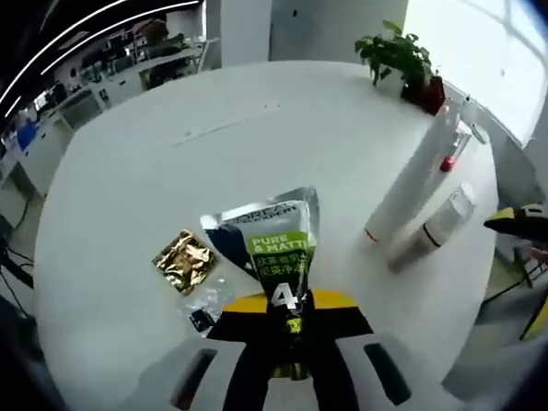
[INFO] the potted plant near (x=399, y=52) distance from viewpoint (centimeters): 47.6
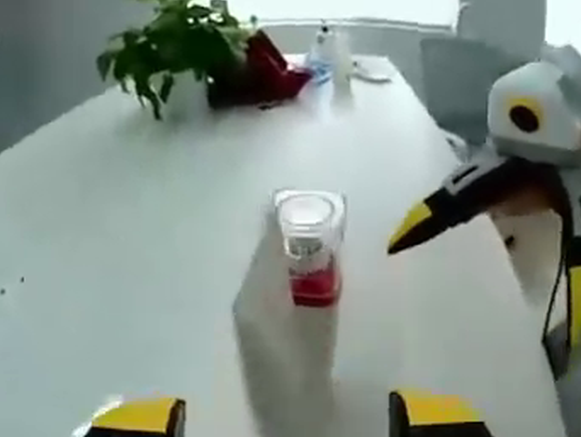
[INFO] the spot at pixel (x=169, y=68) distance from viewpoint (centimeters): 72.5
